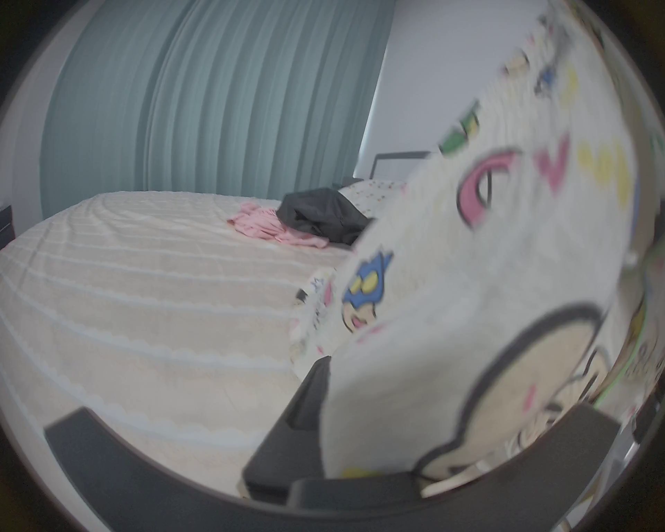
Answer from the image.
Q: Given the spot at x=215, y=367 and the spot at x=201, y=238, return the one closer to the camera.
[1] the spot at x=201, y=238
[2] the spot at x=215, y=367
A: 2
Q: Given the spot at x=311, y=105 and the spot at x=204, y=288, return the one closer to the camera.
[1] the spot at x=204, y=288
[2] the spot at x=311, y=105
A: 1
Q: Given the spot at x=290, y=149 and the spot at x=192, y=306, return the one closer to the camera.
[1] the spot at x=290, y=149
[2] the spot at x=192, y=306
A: 2
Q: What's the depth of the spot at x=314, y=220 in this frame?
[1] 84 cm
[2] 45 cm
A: 2
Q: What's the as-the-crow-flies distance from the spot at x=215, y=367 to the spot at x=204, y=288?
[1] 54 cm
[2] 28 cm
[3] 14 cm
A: 3
